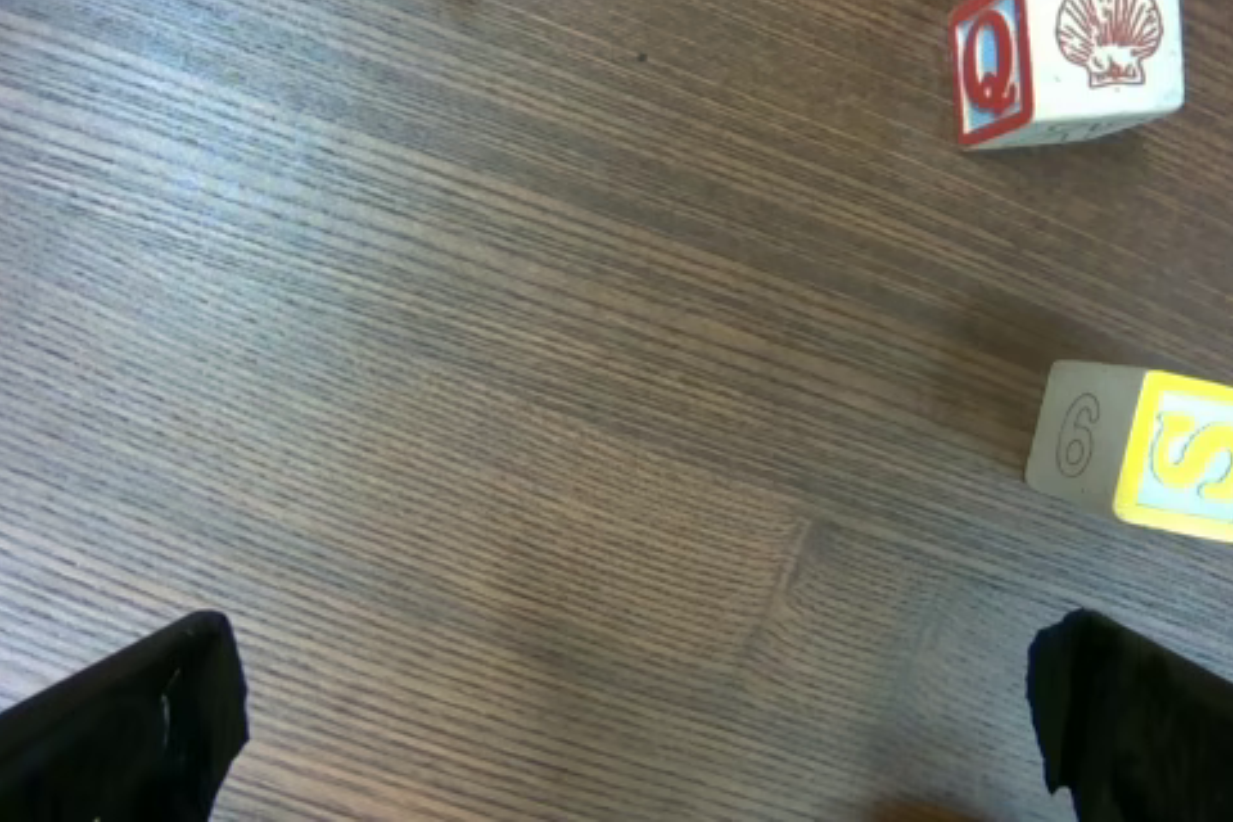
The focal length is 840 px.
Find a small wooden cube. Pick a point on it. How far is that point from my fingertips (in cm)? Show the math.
Where the fingertips would meet: pixel (644, 657), depth ≈ 9.5 cm
Small wooden cube: pixel (1154, 437), depth ≈ 15.7 cm
Ahead = object depth - fingertip depth = 15.7 - 9.5 = 6.2 cm
Right of the fingertips ≈ 9.6 cm
Down from the fingertips ≈ -1.9 cm
Straight-line distance = √(ahead² + right² + down²) = √(6.2² + 9.6² + (-1.9)²) = 11.6 cm
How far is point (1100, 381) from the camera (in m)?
0.169
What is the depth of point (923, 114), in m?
0.182
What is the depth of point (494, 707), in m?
0.179
